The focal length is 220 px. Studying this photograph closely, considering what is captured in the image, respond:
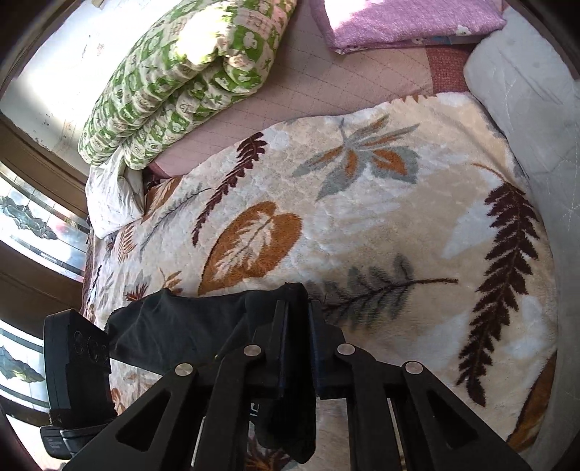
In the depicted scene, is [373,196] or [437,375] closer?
[437,375]

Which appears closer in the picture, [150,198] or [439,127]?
[439,127]

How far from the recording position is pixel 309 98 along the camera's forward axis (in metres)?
0.291

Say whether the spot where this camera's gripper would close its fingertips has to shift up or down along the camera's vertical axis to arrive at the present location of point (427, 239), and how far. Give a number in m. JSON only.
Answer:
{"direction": "up", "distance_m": 0.045}

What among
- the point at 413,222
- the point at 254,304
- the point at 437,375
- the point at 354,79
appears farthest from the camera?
the point at 354,79

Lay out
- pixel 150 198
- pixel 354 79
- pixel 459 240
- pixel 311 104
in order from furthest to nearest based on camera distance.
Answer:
pixel 150 198 > pixel 311 104 > pixel 354 79 > pixel 459 240

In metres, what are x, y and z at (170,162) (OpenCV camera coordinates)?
(-0.312, -0.215, 0.462)

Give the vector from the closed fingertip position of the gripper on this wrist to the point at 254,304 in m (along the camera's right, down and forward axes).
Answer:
(-0.041, 0.017, 0.078)

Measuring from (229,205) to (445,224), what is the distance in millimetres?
289

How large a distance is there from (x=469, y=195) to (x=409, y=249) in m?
0.087

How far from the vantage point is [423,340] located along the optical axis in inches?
5.75

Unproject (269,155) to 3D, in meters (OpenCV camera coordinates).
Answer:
(-0.043, -0.151, 0.336)

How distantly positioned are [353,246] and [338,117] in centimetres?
21.3

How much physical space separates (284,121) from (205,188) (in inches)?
7.61

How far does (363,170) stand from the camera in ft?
0.778

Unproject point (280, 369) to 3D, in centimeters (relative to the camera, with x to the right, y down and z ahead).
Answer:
(-0.6, 4.2, 7.1)

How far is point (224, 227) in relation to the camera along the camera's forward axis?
312mm

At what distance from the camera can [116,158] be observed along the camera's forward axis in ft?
1.543

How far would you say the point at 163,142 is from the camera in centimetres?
33.6

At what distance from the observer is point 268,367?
2.80 inches

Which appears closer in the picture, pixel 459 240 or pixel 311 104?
pixel 459 240

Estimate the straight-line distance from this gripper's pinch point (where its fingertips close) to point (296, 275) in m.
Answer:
0.097

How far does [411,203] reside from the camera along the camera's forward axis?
0.635 ft

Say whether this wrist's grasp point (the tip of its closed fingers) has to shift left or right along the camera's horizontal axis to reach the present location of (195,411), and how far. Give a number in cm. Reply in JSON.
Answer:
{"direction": "left", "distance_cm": 3.5}

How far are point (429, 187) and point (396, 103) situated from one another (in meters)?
0.163

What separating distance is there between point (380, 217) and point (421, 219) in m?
0.040

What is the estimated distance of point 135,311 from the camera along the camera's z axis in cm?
30.6
